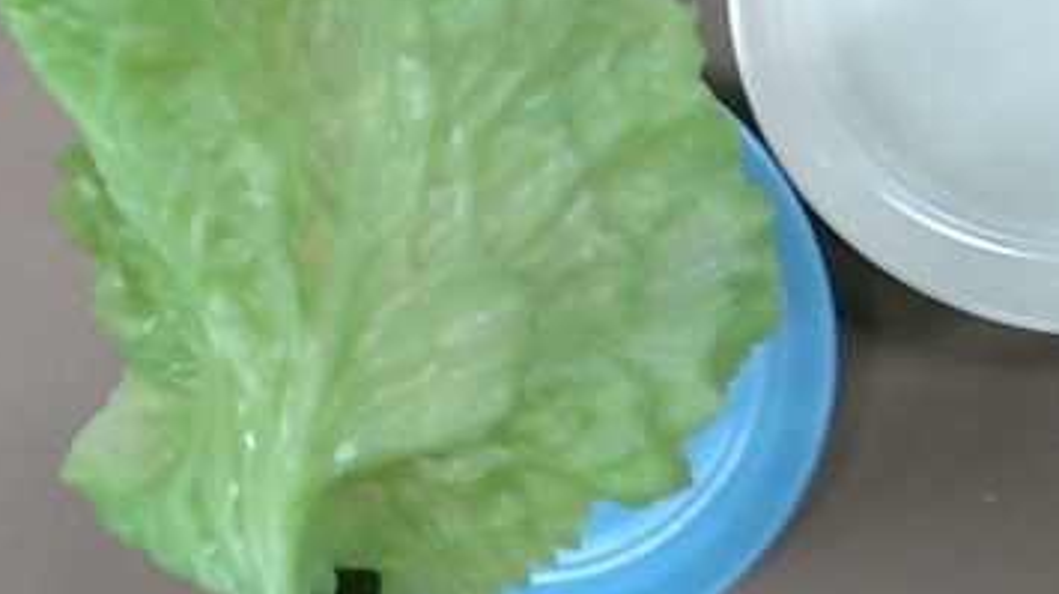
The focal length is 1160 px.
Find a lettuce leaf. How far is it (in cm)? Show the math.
Position in the image: (419, 216)
Endpoints: (69, 233), (733, 138)
Span in the image = √((733 − 69)² + (233 − 138)²) = 671 px
Physical span ≈ 8.3 cm
Distance = focal length × physical span / span in the image = 1160 × 8.3 / 671 = 14.3 cm
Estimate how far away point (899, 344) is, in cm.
35.1
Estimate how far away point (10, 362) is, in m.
0.430
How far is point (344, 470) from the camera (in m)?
0.133
